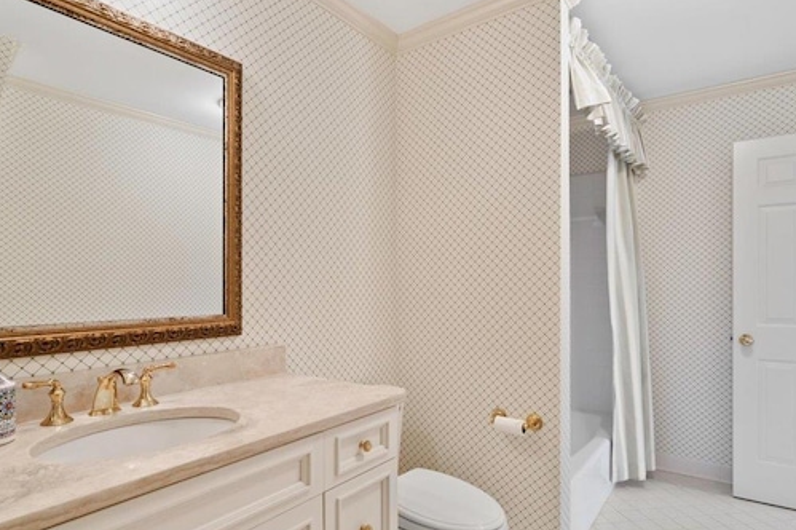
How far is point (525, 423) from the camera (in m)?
1.85
